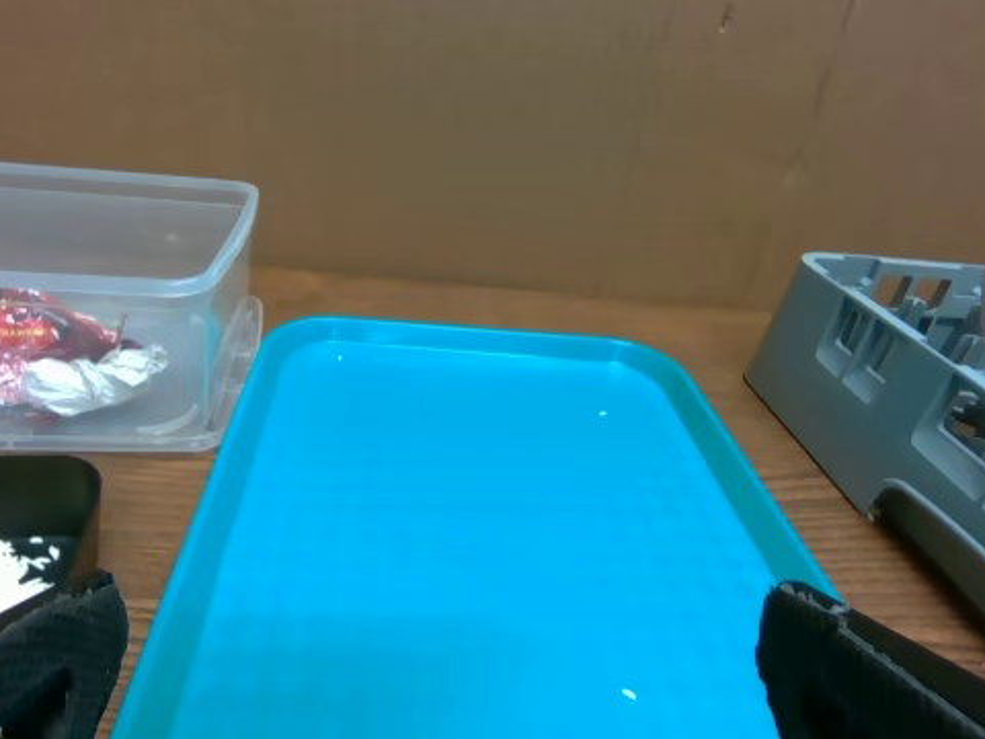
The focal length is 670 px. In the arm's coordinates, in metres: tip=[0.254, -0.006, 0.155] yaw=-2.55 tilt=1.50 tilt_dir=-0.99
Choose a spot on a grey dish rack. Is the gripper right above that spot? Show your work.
Grey dish rack: pixel (938, 444)
Going straight down, the gripper lands: below the image
Error right in the image ≈ 0.279 m
Error up in the image ≈ 0.220 m
Image right, in the arm's axes = (cos(yaw), sin(yaw)) = (cos(-2.55), sin(-2.55)) = (-0.830, -0.558)
Image up, in the arm's axes = (-sin(yaw), cos(yaw)) = (0.558, -0.830)
Move = error right × image right + error up × image up = 0.279 × (-0.830, -0.558) + 0.220 × (0.558, -0.830) = (-0.109, -0.338) m
Goal = tip + move = (0.254, -0.006) + (-0.109, -0.338) = (0.145, -0.344) m
Length of the move = √((-0.109)² + (-0.338)²) = 0.355 m
Lined up (within 0.02 m)? 0.355 ≥ 0.02, so no
